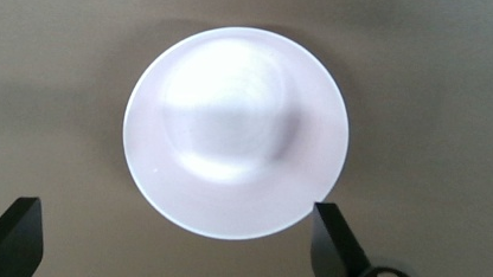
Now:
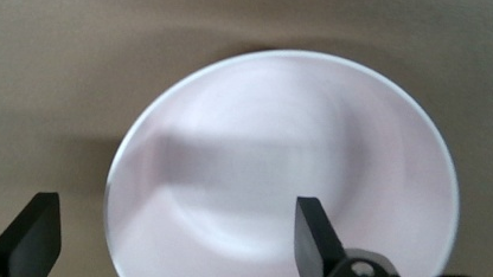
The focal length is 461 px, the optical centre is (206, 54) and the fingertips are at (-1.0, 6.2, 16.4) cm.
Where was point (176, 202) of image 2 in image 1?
[171, 143]
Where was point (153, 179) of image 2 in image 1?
[153, 125]
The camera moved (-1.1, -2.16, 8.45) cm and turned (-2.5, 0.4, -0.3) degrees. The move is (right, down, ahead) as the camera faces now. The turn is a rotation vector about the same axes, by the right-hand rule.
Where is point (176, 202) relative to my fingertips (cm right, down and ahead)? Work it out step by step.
In image 1: (171, 143)
Lens distortion: small
With the camera's turn undone = (171, 143) rotated by (2.5, -0.4, 0.3) degrees = (168, 122)
Disparity in y = 122 - 202 = -80 px
Pixels from centre = 122 - 54 = 68 px
Depth = (focal length · move down - pixels from centre · move ahead) / disparity = (461 · (-2.16) - 68 · 8.45) / (-80) = (-995.76 - 574.6) / (-80) = -1570.36 / (-80) = 19.6 cm
Right of the camera = (x - centre x) · depth / focal length = (176 - 206) · 19.6 / 461 = -1.3 cm
Down from the camera = (y - centre y) · depth / focal length = (202 - 54) · 19.6 / 461 = 6.3 cm
Offset = (right, down, depth) - fingertips = (-1.3, 6.3, 19.6) - (-1.0, 6.2, 16.4) = (-0.3, 0.1, 3.2) cm
Between the fingers? no
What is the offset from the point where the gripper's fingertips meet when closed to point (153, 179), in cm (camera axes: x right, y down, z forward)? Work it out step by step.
In image 1: (153, 125)
Lens distortion: small
With the camera's turn undone = (153, 125) rotated by (2.5, -0.4, 0.3) degrees = (150, 104)
Disparity in y = 104 - 179 = -75 px
Pixels from centre = 104 - 54 = 50 px
Depth = (focal length · move down - pixels from centre · move ahead) / disparity = (461 · (-2.16) - 50 · 8.45) / (-75) = (-995.76 - 422.5) / (-75) = -1418.26 / (-75) = 18.9 cm
Right of the camera = (x - centre x) · depth / focal length = (153 - 206) · 18.9 / 461 = -2.2 cm
Down from the camera = (y - centre y) · depth / focal length = (179 - 54) · 18.9 / 461 = 5.1 cm
Offset = (right, down, depth) - fingertips = (-2.2, 5.1, 18.9) - (-1.0, 6.2, 16.4) = (-1.2, -1.1, 2.5) cm
Between the fingers? no
